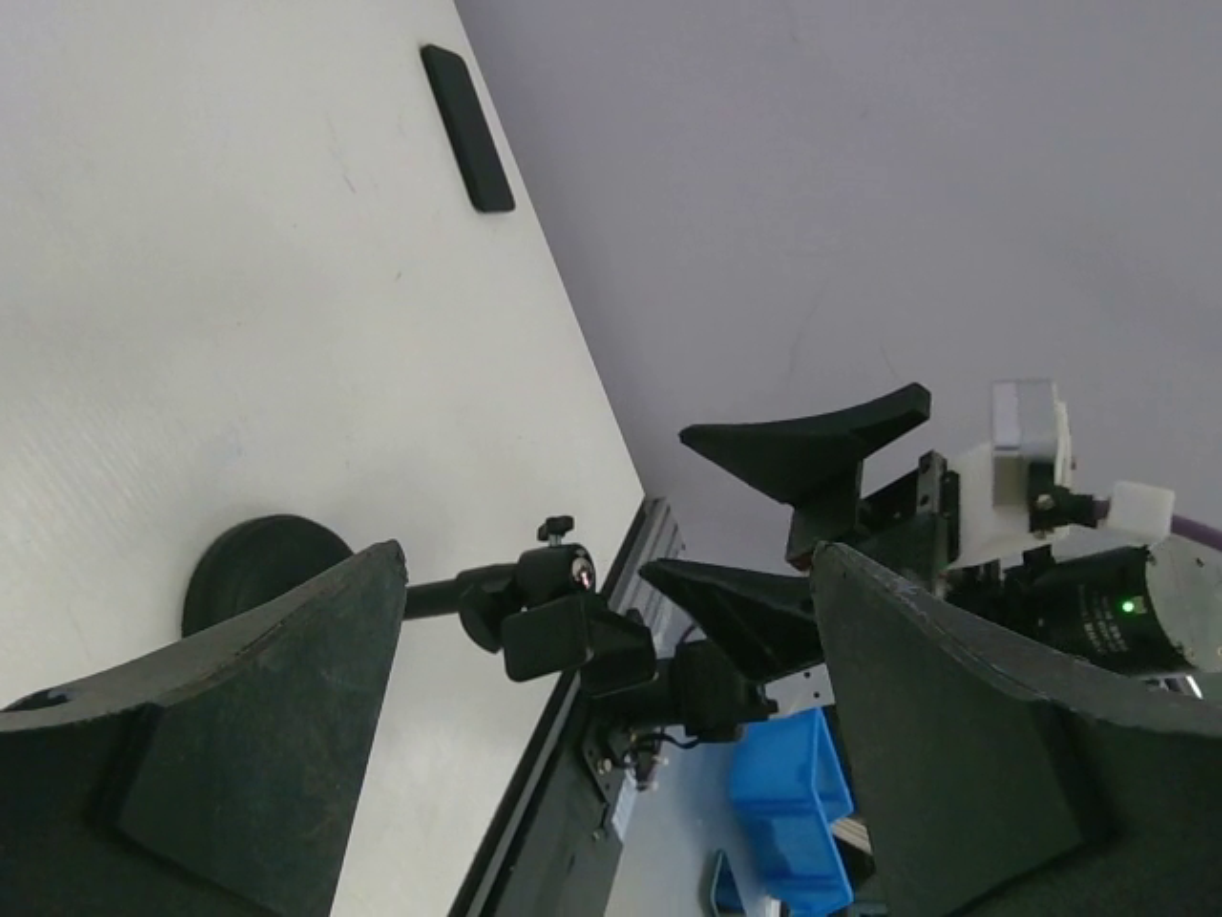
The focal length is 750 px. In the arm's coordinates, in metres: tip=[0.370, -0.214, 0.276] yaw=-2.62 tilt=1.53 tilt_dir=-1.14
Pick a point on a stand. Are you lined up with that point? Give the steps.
Stand: at (556, 612)
Spot straight below the gripper: left of the image
Offset right in the image ≈ 0.129 m
Offset up in the image ≈ 0.052 m
Image right, in the arm's axes = (cos(yaw), sin(yaw)) = (cos(-2.62), sin(-2.62)) = (-0.867, -0.498)
Image up, in the arm's axes = (-sin(yaw), cos(yaw)) = (0.498, -0.867)
Move = offset right × image right + offset up × image up = 0.129 × (-0.867, -0.498) + 0.052 × (0.498, -0.867) = (-0.086, -0.109) m
New position = tip + move = (0.370, -0.214) + (-0.086, -0.109) = (0.284, -0.323) m
Distance to move = √((-0.086)² + (-0.109)²) = 0.139 m
Lined up (within 0.02 m)? 0.139 ≥ 0.02, so no
